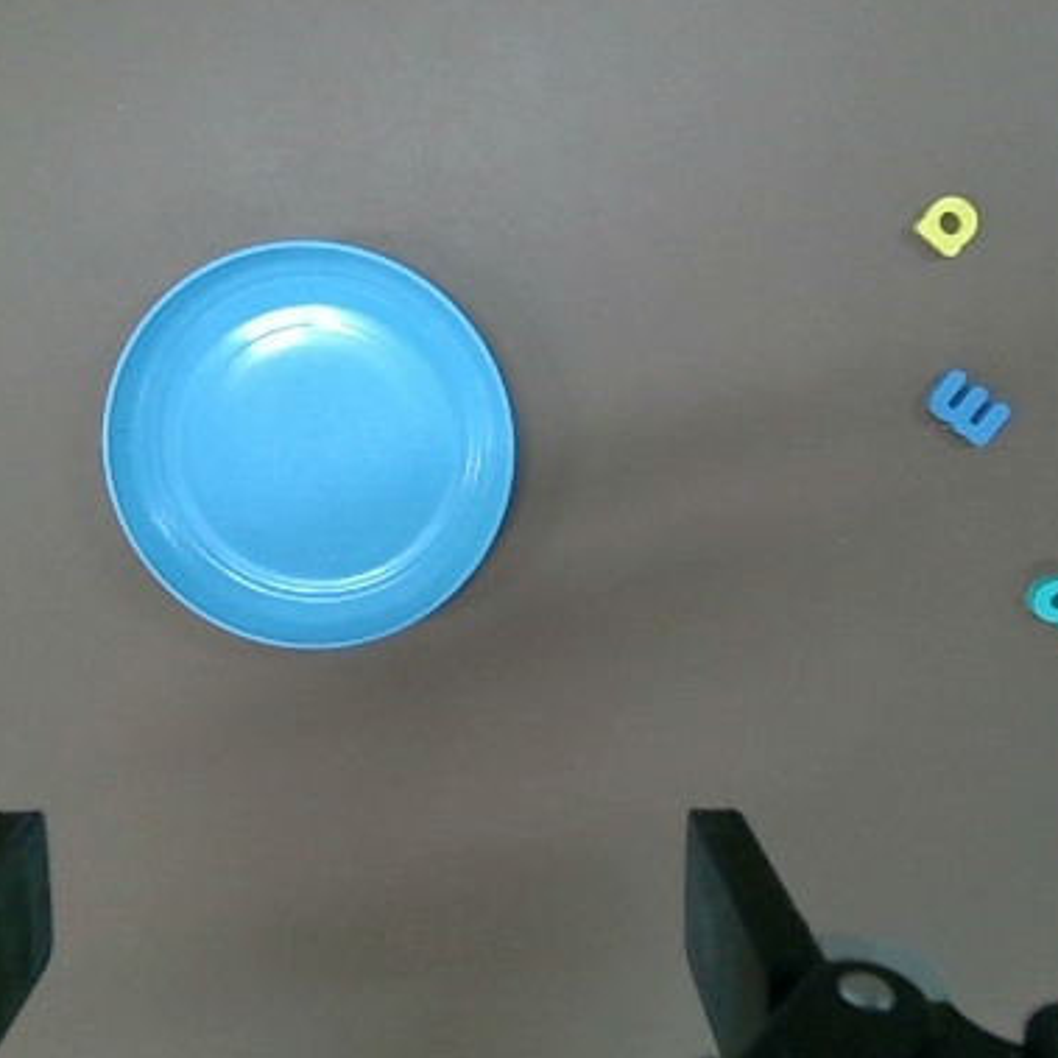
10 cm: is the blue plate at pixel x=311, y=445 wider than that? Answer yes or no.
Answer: yes
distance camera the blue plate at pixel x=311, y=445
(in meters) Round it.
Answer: 0.53 m
